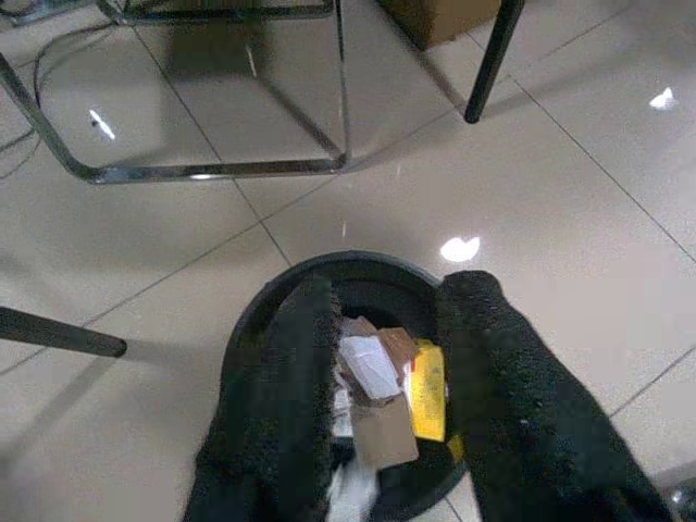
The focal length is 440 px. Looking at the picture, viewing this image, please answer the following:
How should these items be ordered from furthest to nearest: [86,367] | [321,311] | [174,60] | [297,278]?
[174,60]
[86,367]
[297,278]
[321,311]

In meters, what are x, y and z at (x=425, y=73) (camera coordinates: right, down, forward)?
(0.130, -0.338, 0.801)

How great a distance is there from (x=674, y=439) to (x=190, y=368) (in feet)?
2.20

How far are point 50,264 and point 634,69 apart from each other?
1.06 meters

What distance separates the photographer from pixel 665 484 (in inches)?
22.52

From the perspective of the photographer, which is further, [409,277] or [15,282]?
[15,282]

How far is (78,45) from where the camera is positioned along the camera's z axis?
81.8 cm

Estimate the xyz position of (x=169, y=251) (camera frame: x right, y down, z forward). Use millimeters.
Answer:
(-285, -13, 682)

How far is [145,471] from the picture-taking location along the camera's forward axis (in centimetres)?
57.3

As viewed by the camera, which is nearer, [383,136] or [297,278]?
[297,278]

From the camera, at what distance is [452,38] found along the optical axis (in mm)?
829

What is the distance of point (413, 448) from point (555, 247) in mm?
425

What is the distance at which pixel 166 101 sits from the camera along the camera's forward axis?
0.78 meters

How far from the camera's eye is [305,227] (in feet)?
2.28

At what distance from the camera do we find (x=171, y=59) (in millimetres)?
809

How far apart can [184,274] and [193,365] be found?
139 millimetres

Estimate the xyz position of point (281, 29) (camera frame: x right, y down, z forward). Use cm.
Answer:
(-13.7, -43.4, 83.1)

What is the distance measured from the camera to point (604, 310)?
0.66 m

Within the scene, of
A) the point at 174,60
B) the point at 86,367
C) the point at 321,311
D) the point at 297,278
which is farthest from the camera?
the point at 174,60

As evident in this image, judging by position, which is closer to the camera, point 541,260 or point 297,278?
point 297,278

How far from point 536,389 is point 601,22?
1.03m

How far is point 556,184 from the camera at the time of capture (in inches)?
29.02

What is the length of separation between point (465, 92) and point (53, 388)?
79.8 cm
